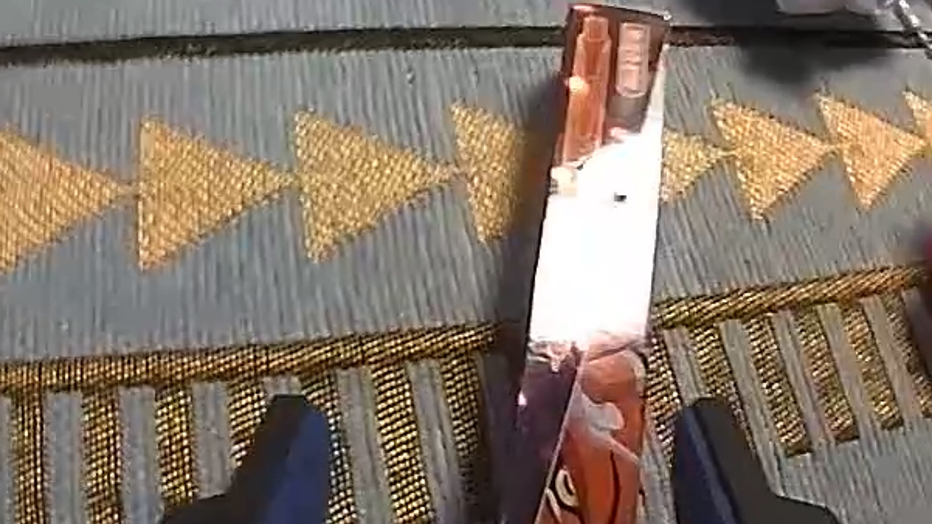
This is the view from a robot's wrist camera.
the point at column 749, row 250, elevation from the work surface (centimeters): 0.0
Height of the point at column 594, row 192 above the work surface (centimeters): 1.7
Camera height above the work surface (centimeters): 13.2
